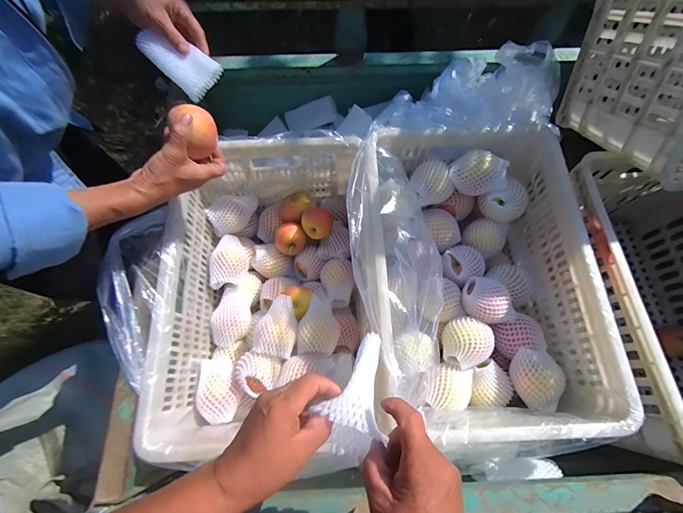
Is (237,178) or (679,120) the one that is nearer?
(679,120)

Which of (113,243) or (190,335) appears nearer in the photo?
(113,243)

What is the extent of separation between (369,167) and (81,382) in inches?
36.84

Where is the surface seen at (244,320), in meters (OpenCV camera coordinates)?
(-0.205, 0.136, 0.697)

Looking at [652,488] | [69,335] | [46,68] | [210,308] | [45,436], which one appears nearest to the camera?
[46,68]

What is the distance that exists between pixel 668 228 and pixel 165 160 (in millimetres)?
1070

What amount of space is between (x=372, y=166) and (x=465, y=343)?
36.3cm

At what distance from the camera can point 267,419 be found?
29.1 centimetres

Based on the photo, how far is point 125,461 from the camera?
18.05 inches

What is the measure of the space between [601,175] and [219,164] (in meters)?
0.721

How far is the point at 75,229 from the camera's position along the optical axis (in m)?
0.388

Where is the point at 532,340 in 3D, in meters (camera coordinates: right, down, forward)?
(0.360, 0.158, 0.622)

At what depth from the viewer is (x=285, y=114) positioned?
2.761ft

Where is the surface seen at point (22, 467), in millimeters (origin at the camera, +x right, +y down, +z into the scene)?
(-671, 443, 693)

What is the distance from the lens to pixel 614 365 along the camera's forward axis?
495 mm

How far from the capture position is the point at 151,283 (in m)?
0.544

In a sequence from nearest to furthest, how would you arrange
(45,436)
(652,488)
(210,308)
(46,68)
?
1. (46,68)
2. (652,488)
3. (210,308)
4. (45,436)

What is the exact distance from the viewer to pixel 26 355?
4.087ft

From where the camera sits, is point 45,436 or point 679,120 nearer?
point 679,120

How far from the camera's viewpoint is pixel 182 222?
23.31 inches

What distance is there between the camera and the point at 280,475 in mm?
284

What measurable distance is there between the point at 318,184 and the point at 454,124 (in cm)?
30.8

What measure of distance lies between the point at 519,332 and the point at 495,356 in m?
0.076
